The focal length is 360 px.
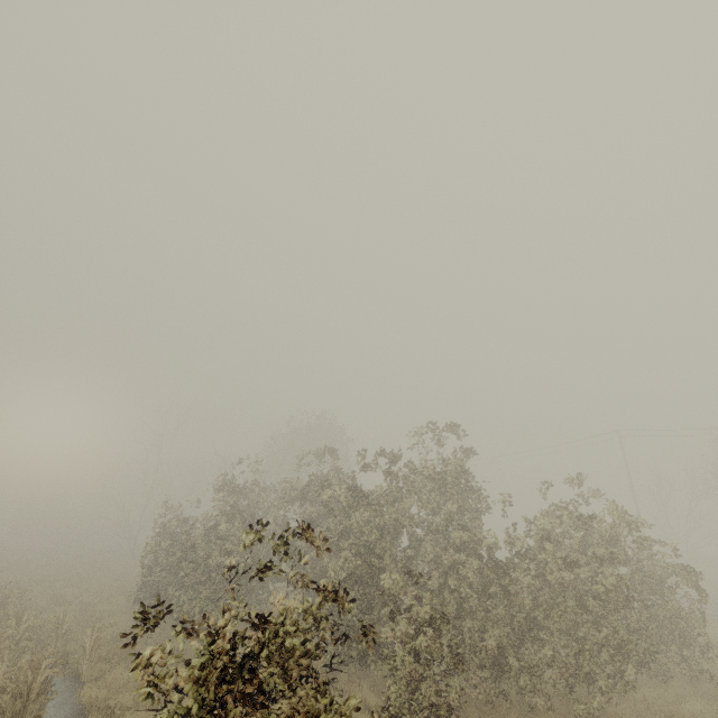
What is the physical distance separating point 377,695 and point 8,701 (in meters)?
8.06

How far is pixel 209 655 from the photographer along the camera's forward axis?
298 centimetres

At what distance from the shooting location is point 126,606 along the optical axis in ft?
54.4

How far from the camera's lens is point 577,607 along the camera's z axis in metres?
9.01

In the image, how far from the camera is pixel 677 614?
1050 cm

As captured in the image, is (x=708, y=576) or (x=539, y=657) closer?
(x=539, y=657)

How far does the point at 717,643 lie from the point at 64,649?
78.1ft

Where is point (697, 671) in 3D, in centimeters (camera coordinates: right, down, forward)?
(923, 853, 980)

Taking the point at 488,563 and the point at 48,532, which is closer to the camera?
the point at 488,563

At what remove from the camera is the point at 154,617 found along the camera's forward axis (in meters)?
3.49

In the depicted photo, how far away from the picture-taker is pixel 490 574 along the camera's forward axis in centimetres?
988

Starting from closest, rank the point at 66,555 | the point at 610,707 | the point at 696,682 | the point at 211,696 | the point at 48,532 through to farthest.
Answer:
the point at 211,696
the point at 610,707
the point at 696,682
the point at 66,555
the point at 48,532

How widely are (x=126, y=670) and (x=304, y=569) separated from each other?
5936 mm

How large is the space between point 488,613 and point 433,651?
3.69 metres

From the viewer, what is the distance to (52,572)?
25375 millimetres

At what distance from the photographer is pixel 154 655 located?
9.70 ft

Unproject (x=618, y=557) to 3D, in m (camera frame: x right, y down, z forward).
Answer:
(7.12, 5.43, 9.84)

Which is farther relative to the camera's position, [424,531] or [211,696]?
[424,531]

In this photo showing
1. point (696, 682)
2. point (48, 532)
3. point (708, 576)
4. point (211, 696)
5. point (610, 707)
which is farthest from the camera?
point (48, 532)

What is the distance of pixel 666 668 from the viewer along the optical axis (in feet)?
34.7

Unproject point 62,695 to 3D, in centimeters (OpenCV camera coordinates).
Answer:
(-830, 940, 1005)
